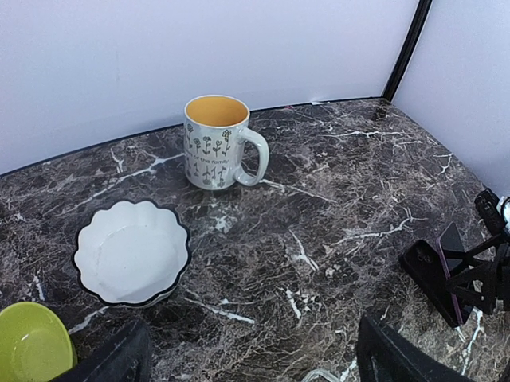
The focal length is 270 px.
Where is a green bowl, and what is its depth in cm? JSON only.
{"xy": [37, 352], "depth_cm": 19.8}
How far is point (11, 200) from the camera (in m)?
0.334
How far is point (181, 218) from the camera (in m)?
0.369
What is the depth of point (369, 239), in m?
0.389
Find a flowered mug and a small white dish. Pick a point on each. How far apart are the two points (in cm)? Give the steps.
Flowered mug: pixel (217, 131), depth ≈ 32.5 cm
Small white dish: pixel (131, 258), depth ≈ 30.6 cm
Offset in the image plane ≈ 18.5 cm
Depth offset = 32.5 − 30.6 = 1.9 cm
Straight-line distance = √(offset in the image plane² + depth offset²) = √(18.5² + 1.9²) = 18.6 cm
